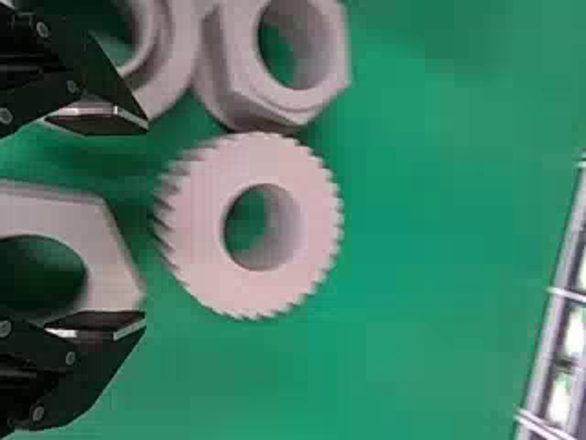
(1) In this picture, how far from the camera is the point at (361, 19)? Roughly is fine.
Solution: About 12 inches
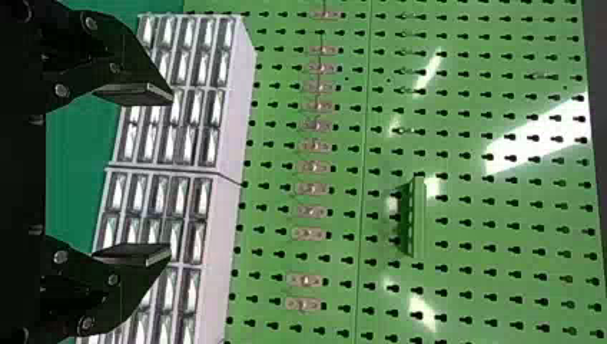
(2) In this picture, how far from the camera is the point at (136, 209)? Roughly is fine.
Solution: About 22 inches
